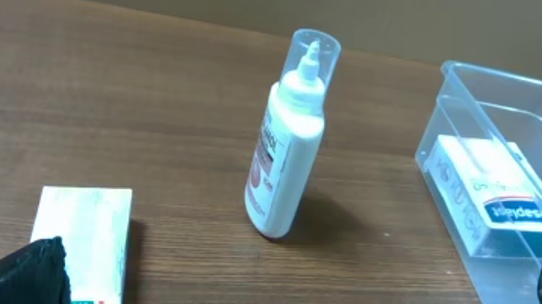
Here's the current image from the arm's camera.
**Question:** How far ahead of your fingertips is the small white bottle, counting only the way the gripper faces? Roughly is fine.
**Answer:** 18 centimeters

